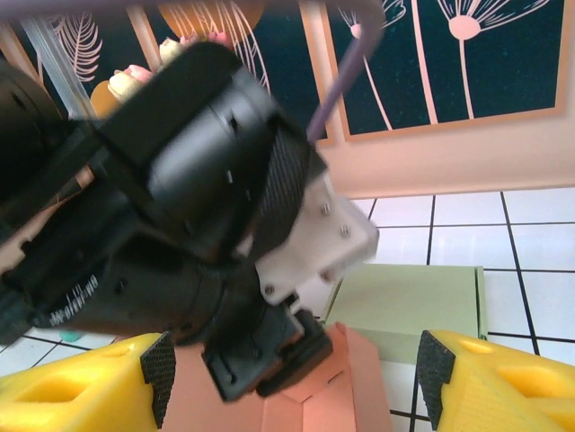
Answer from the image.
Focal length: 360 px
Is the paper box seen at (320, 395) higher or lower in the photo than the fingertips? lower
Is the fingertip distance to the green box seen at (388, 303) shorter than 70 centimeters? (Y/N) Y
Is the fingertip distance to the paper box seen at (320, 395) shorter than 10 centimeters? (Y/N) N
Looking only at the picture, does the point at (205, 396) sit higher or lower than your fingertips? lower
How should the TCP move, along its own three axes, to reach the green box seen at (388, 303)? right: 10.1 centimeters, down: 16.7 centimeters, forward: 22.0 centimeters
